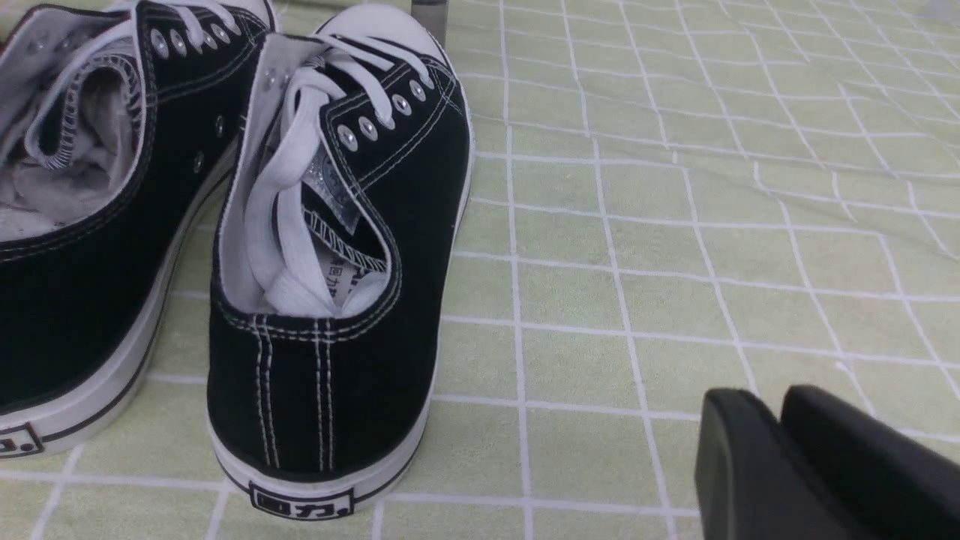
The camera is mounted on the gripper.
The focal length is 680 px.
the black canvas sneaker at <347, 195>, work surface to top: 8.3 centimetres
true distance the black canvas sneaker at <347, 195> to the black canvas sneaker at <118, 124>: 7.6 centimetres
